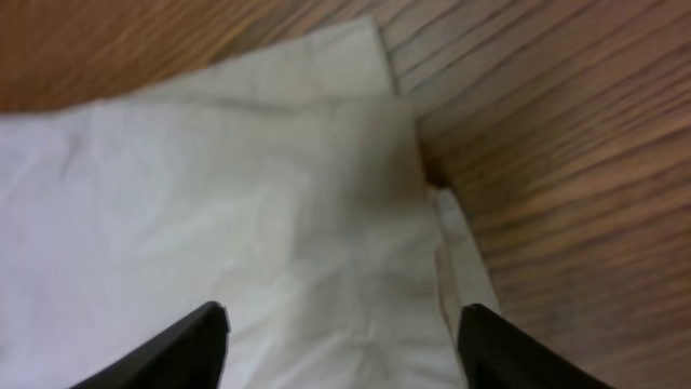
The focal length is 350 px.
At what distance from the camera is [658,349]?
0.476ft

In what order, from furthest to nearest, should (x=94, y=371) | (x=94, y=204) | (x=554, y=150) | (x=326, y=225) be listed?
(x=94, y=371), (x=94, y=204), (x=326, y=225), (x=554, y=150)

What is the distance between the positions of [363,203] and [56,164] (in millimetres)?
176

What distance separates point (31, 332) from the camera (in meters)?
0.224

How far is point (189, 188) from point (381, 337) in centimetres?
12.3

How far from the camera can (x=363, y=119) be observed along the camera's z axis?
6.09 inches

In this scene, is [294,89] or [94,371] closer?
[294,89]

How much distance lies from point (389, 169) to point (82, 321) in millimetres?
209

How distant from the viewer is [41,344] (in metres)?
0.224

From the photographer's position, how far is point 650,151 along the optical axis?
0.437 feet

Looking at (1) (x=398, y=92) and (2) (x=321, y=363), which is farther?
(2) (x=321, y=363)

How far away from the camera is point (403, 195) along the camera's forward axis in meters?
0.157

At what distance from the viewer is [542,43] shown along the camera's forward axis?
0.135 meters

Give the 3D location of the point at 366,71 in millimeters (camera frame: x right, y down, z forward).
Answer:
(10, -52, 151)

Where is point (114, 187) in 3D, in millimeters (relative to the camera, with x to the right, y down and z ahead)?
(-124, -3, 190)

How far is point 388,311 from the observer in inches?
6.62

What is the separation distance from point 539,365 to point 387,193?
0.103m

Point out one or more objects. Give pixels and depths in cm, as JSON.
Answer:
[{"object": "cloth", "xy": [239, 216], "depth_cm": 17.6}]
